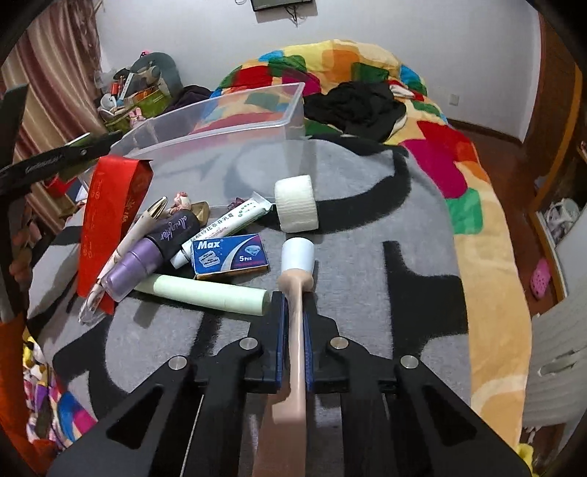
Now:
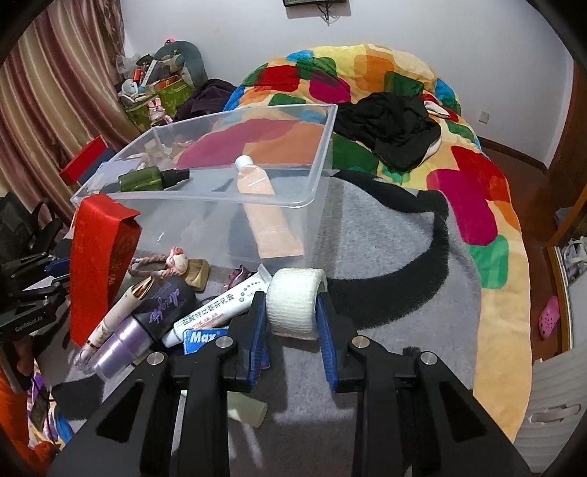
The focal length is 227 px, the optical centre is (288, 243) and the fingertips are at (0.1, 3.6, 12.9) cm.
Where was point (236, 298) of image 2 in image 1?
[236, 215]
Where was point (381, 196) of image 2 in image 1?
[347, 145]
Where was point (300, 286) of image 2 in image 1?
[297, 186]
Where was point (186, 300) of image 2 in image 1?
[193, 225]
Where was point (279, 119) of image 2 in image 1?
[256, 112]
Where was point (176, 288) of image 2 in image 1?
[184, 215]
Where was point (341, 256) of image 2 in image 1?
[318, 187]
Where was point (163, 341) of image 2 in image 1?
[171, 261]
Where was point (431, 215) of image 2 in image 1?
[390, 152]
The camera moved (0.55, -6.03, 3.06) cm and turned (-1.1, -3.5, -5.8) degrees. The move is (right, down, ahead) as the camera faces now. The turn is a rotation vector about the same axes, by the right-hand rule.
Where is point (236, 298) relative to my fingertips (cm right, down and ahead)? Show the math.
Same point in image 1: (236, 215)
Lens distortion: small
Without the rotation = (236, 215) rotated by (1.1, 3.5, 5.8) degrees = (254, 207)
Parallax in y = 207 − 298 = -91 px
Pixels from centre = 207 − 243 = -36 px
Depth = (focal length × move down − pixels from centre × move ahead) / parallax = (227 × (-6.03) − (-36) × 3.06) / (-91) = (-1368.81 − (-110.16)) / (-91) = -1258.65 / (-91) = 13.8 cm
Right of the camera = (x − centre x) × depth / focal length = (236 − 288) × 13.8 / 227 = -3.2 cm
Down from the camera = (y − centre y) × depth / focal length = (298 − 243) × 13.8 / 227 = 3.3 cm
Offset = (right, down, depth) − fingertips = (-3.2, 3.3, 13.8) − (0.1, 3.6, 12.9) = (-3.3, -0.3, 0.9) cm
Between the fingers? maybe
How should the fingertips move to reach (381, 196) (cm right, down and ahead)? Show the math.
Same point in image 1: (347, 145)
Lens distortion: too large to triangulate
Estimated depth ≈ 18.6 cm
Right of the camera ≈ 8.2 cm
Down from the camera ≈ -4.2 cm
Offset = (right, down, depth) − fingertips = (8.2, -4.2, 18.6) − (0.1, 3.6, 12.9) = (8.1, -7.8, 5.7) cm
Between the fingers? no
